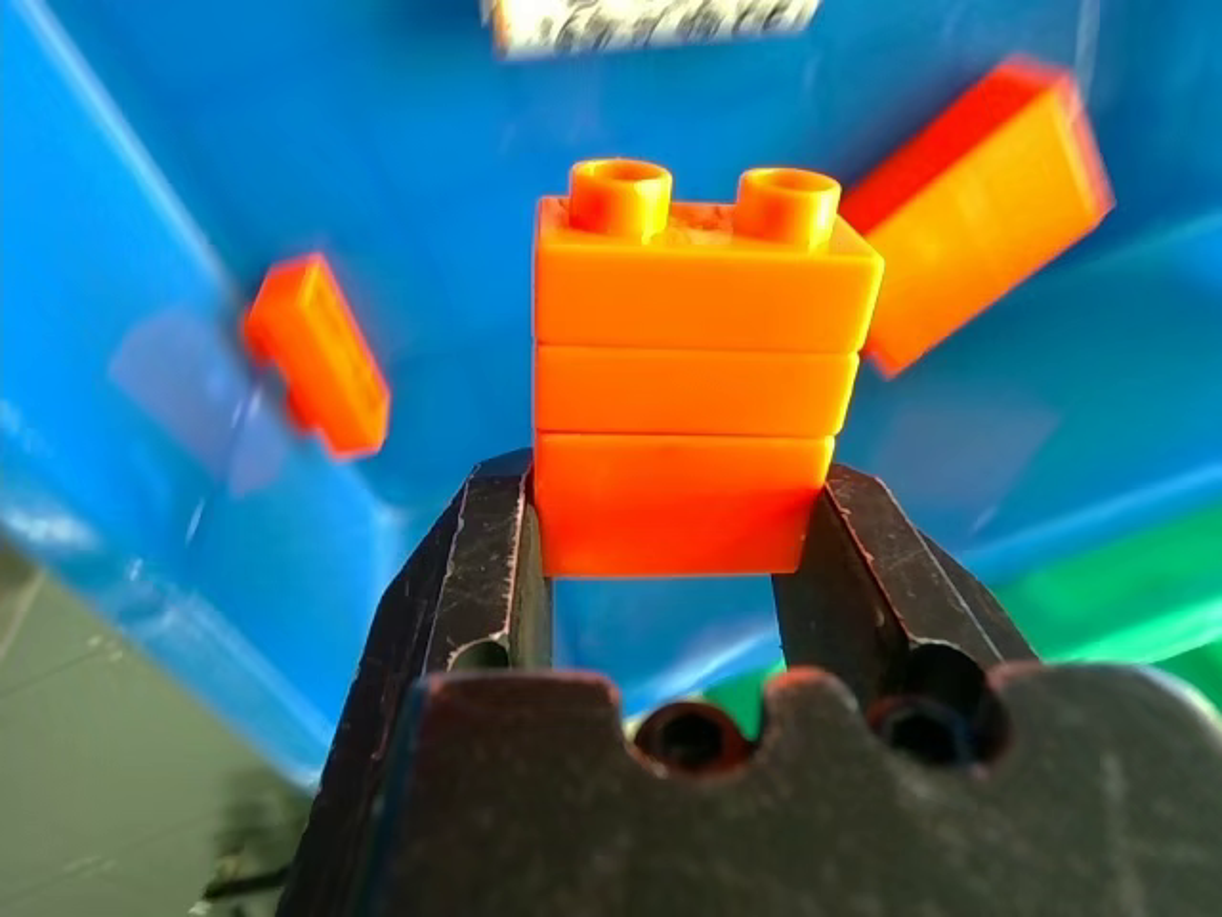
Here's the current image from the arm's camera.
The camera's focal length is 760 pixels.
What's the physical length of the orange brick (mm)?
34
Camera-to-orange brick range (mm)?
80
